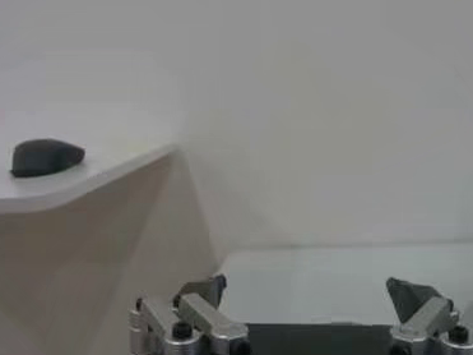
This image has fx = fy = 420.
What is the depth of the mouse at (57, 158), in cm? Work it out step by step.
Real span ≈ 8.3 cm
Endpoints: (13, 158), (83, 158)
Apparent span = 83 − 13 = 70 px
Depth = focal length × real span ÷ apparent span = 420 × 8.3 ÷ 70 = 49.8 cm
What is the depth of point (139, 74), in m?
0.693
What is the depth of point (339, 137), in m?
0.702
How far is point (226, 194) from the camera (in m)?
0.744
